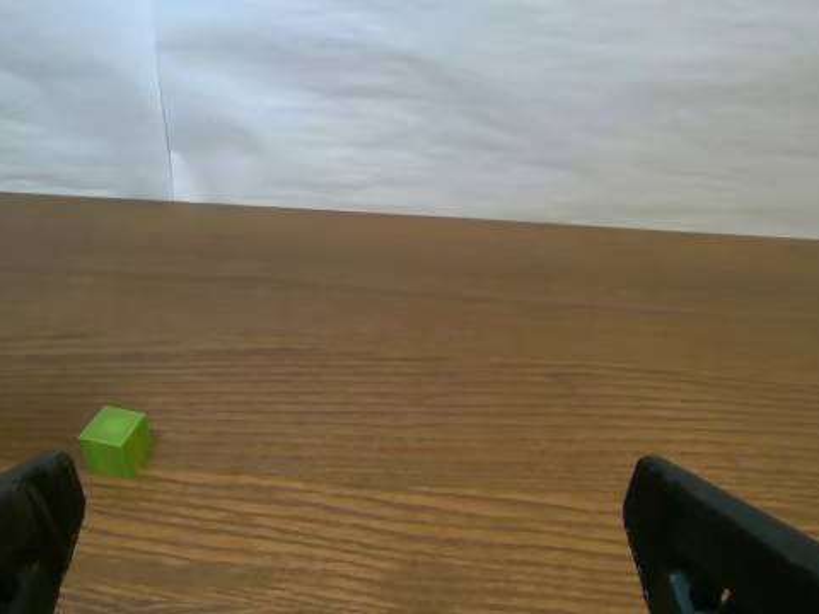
<question>How wide should I open the fingers to get around the green cube at (115, 439)? Give it in mm.</question>
<answer>38</answer>
